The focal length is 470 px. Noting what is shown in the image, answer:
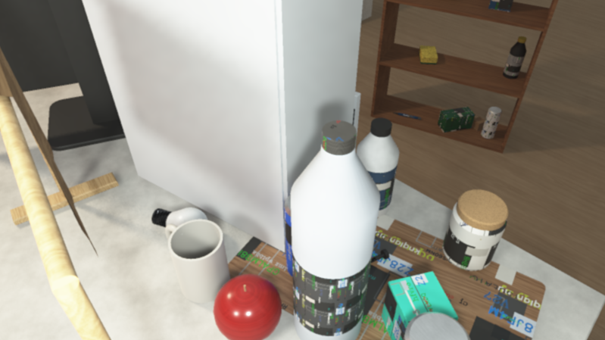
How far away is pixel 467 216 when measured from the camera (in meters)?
0.61

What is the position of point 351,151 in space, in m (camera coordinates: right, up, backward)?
(0.043, 0.017, -0.409)

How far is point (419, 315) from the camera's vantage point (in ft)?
1.59

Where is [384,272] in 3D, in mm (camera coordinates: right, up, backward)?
(117, -147, -670)

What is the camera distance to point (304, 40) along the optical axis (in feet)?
1.66

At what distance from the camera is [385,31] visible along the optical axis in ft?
6.08

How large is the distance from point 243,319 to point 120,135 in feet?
1.67

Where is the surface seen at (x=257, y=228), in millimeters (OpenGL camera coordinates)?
(-66, -87, -701)

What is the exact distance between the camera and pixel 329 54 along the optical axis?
569 millimetres

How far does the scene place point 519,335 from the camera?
59.6 cm

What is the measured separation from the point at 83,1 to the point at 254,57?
280 millimetres

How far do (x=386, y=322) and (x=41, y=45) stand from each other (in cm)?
73.2

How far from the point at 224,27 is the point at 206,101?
4.68 inches

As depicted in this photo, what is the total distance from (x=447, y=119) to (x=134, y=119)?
1.51 meters

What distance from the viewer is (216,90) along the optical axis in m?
0.57

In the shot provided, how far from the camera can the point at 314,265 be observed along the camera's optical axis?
1.548 ft

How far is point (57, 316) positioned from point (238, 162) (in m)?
0.31

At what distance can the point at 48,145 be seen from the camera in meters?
0.48
